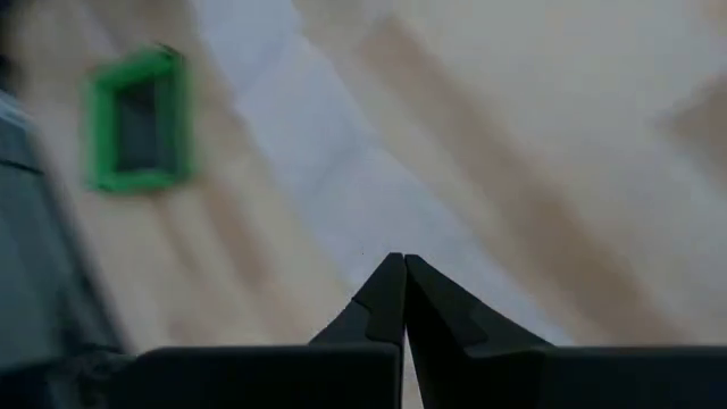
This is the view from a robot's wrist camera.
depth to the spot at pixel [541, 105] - 199 mm
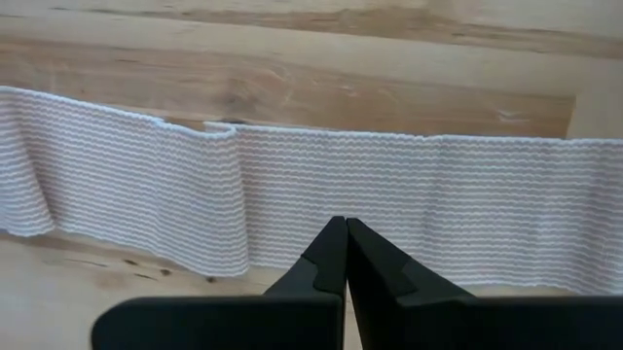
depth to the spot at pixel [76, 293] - 191 mm
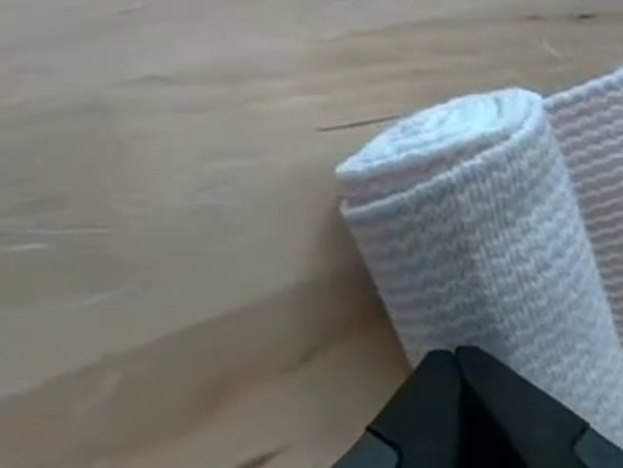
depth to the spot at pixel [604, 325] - 123 mm
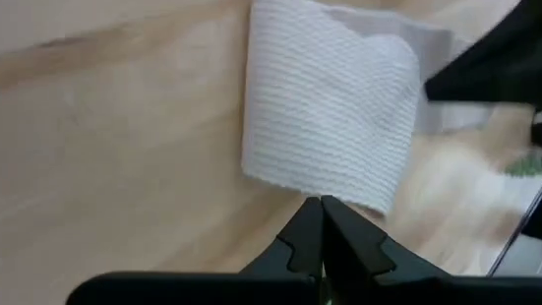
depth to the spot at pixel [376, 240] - 70 mm
